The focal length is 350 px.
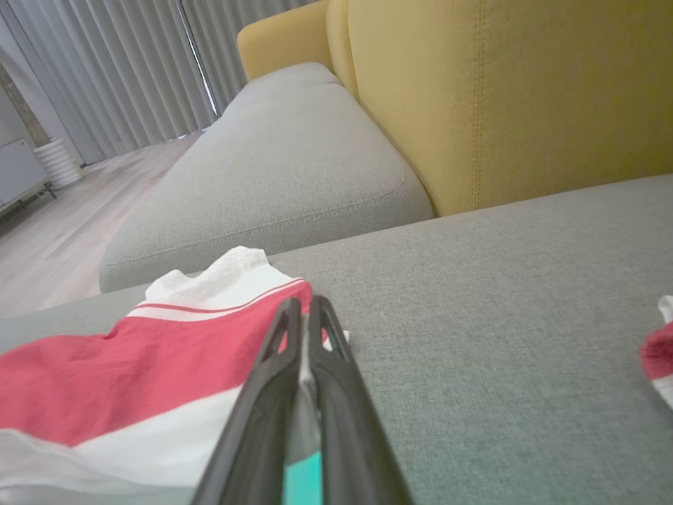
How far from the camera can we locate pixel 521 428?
0.497 ft

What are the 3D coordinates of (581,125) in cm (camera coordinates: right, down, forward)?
(25.5, -13.3, 39.2)

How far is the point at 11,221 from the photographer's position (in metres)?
2.397

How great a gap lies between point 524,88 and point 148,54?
3.734 m

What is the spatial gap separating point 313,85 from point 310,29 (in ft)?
4.172

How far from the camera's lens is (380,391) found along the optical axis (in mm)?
178

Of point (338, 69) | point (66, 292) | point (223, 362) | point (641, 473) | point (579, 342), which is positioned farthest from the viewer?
point (338, 69)

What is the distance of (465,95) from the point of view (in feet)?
1.353

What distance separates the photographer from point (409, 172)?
1.840 ft

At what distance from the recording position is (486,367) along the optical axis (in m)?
0.180

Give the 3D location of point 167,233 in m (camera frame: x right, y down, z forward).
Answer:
(-0.269, -0.031, 0.528)

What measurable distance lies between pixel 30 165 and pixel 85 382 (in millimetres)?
3217

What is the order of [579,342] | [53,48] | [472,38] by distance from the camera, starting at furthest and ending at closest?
1. [53,48]
2. [472,38]
3. [579,342]

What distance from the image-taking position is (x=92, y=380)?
20.4 centimetres

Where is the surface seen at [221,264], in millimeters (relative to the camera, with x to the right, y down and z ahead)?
(-108, 11, 314)

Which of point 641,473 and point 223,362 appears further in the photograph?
point 223,362

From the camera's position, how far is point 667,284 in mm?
209

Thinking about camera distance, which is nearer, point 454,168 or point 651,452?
point 651,452

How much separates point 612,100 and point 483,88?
0.127m

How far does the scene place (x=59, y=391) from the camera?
8.10 inches

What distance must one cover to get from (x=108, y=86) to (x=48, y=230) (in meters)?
1.977

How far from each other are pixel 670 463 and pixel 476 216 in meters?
0.239

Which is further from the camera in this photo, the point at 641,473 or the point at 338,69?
the point at 338,69
